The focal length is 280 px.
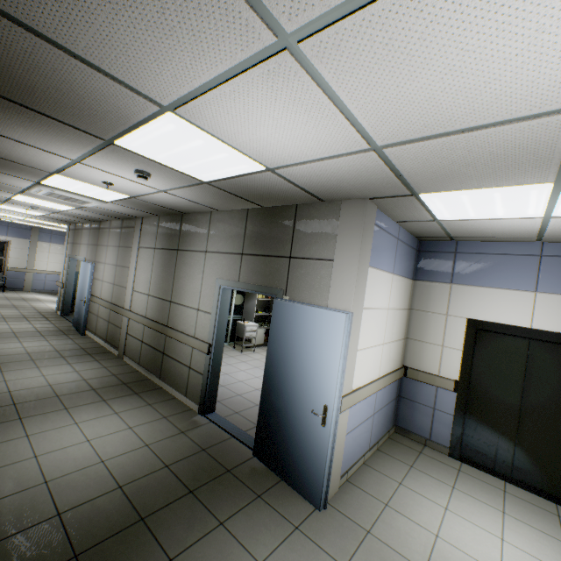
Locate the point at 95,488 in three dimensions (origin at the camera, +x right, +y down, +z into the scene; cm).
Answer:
(-184, 206, 278)

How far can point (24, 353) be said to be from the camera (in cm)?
599

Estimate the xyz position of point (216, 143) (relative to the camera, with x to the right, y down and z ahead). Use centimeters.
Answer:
(-50, -107, 220)

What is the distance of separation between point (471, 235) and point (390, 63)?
11.6 ft

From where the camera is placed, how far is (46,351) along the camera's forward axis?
20.6ft

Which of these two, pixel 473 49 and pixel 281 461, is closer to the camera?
pixel 473 49

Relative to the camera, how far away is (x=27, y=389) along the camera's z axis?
4516mm

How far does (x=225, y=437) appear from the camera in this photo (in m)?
3.94

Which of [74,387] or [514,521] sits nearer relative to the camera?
[514,521]

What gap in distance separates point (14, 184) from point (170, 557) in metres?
5.84

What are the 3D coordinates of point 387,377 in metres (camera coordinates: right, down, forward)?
(1.57, 1.42, 4.11)

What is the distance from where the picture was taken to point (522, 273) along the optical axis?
3.91 meters

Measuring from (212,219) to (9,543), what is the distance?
4124 millimetres

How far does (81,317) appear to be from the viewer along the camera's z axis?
26.0 ft

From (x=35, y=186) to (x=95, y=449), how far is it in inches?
163

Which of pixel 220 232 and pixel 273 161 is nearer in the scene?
pixel 273 161

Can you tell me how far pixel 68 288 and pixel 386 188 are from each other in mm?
11193

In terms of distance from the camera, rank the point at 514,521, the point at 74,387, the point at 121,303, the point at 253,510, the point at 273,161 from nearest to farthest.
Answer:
the point at 273,161
the point at 253,510
the point at 514,521
the point at 74,387
the point at 121,303

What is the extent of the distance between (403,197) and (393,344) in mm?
2390

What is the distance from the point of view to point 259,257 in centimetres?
397

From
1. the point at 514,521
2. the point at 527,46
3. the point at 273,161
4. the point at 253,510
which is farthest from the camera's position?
the point at 514,521

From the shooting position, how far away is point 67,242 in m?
10.2

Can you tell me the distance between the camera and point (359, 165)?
2.23 metres
